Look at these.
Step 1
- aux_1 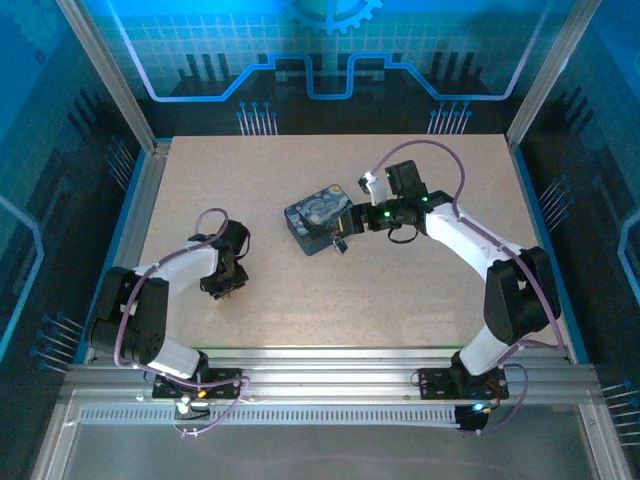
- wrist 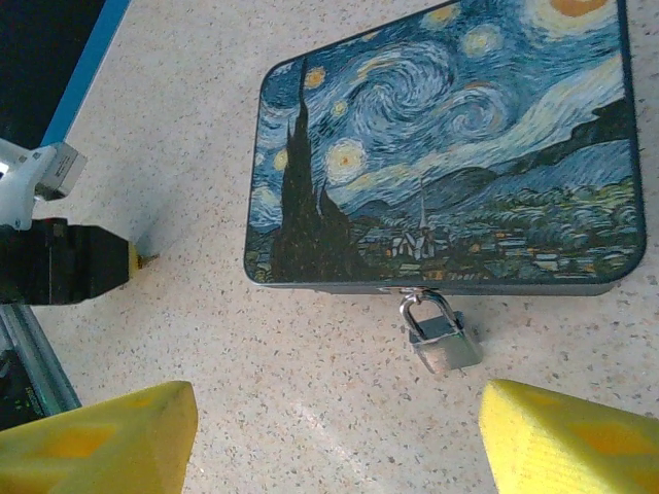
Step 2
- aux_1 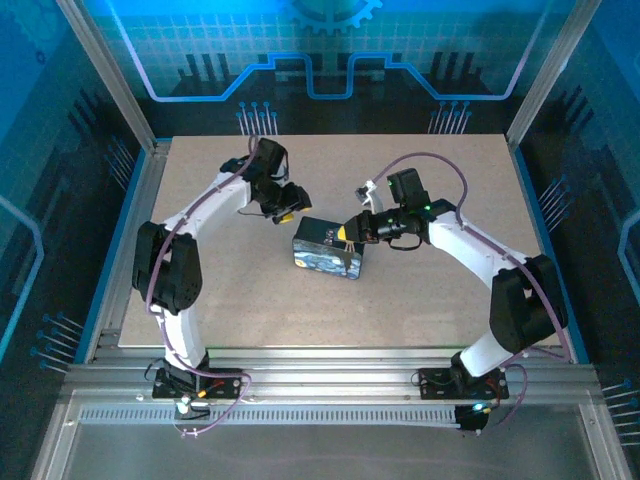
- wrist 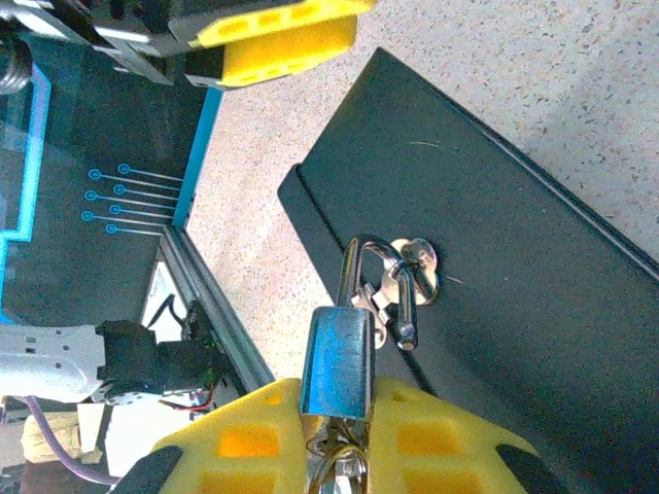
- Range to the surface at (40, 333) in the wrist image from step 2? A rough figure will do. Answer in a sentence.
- The depth of the surface at (40, 333) in the wrist image from step 2 is 0.38 meters.
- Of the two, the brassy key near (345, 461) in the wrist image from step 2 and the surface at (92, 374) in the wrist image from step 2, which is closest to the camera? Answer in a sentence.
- In the depth comparison of the brassy key near (345, 461) in the wrist image from step 2 and the surface at (92, 374) in the wrist image from step 2, the closer one is the brassy key near (345, 461) in the wrist image from step 2.
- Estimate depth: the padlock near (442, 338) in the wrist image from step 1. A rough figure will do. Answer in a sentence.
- Measured from the camera, the padlock near (442, 338) in the wrist image from step 1 is 0.20 meters away.
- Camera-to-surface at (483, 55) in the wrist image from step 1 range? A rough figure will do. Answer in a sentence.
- The range from the camera to the surface at (483, 55) in the wrist image from step 1 is 0.17 meters.
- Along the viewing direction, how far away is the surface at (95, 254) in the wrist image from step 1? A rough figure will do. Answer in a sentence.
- In camera coordinates, the surface at (95, 254) in the wrist image from step 1 has a depth of 0.33 meters.
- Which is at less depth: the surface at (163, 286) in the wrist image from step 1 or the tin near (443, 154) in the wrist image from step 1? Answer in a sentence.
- Out of the surface at (163, 286) in the wrist image from step 1 and the tin near (443, 154) in the wrist image from step 1, closest to the camera is the tin near (443, 154) in the wrist image from step 1.
